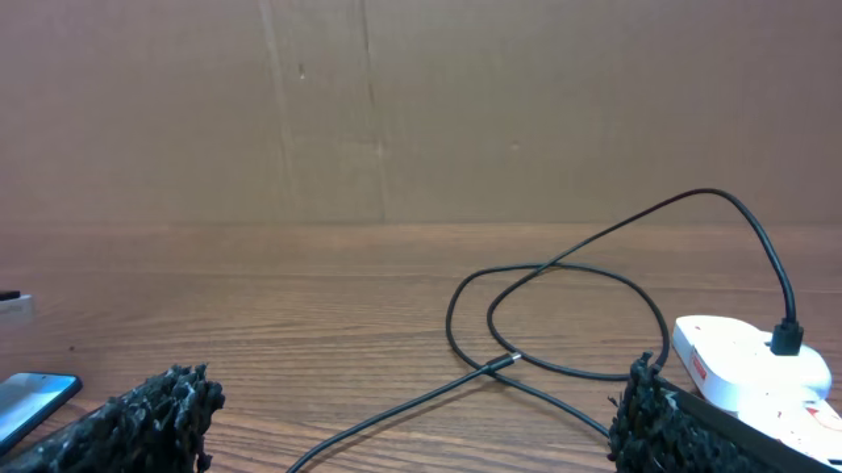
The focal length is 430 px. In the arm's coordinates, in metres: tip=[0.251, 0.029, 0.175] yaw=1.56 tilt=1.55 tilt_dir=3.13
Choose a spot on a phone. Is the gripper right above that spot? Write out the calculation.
Phone: at (36, 393)
Spot straight below the gripper: below the picture
Offset right in the picture ≈ -0.340 m
Offset up in the picture ≈ 0.197 m
Picture right, in the arm's axes = (cos(yaw), sin(yaw)) = (cos(1.56), sin(1.56)) = (0.011, 1.000)
Picture up, in the arm's axes = (-sin(yaw), cos(yaw)) = (-1.000, 0.011)
Move = offset right × picture right + offset up × picture up = -0.340 × (0.011, 1.000) + 0.197 × (-1.000, 0.011) = (-0.201, -0.338) m
Target = tip + move = (0.251, 0.029) + (-0.201, -0.338) = (0.050, -0.309) m
Length of the move = √((-0.201)² + (-0.338)²) = 0.393 m
Lined up (within 0.02 m)? 0.393 ≥ 0.02, so no
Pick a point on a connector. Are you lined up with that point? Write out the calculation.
Connector: at (787, 335)
Spot straight below the gripper: below the picture
Offset right in the picture ≈ 0.222 m
Offset up in the picture ≈ 0.140 m
Picture right, in the arm's axes = (cos(yaw), sin(yaw)) = (cos(1.56), sin(1.56)) = (0.011, 1.000)
Picture up, in the arm's axes = (-sin(yaw), cos(yaw)) = (-1.000, 0.011)
Move = offset right × picture right + offset up × picture up = 0.222 × (0.011, 1.000) + 0.140 × (-1.000, 0.011) = (-0.138, 0.224) m
Target = tip + move = (0.251, 0.029) + (-0.138, 0.224) = (0.113, 0.253) m
Length of the move = √((-0.138)² + 0.224²) = 0.263 m
Lined up (within 0.02 m)? 0.263 ≥ 0.02, so no
